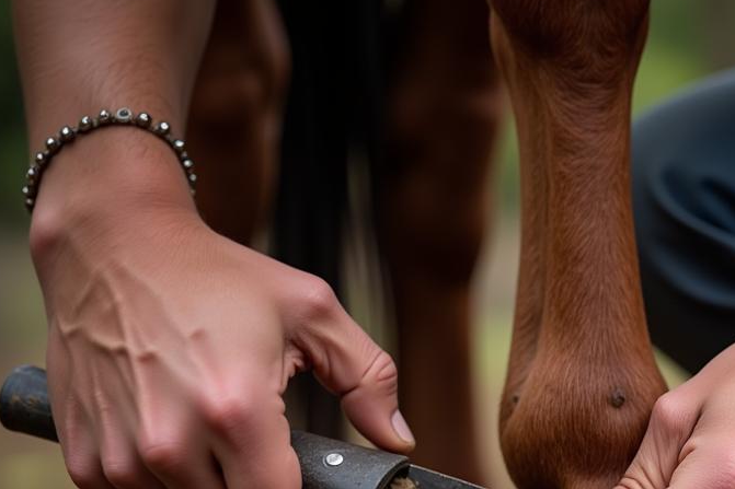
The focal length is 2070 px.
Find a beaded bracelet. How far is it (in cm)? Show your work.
Pixel: (95, 125)
Opposite edges: (35, 159), (179, 138)
Apparent span = √((179 − 35)² + (159 − 138)²) = 146 px
True span ≈ 6.2 cm
Depth = focal length × true span / apparent span = 2070 × 6.2 / 146 = 87.9 cm
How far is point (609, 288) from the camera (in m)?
0.861
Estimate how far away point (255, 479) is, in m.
0.815
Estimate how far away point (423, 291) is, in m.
1.310
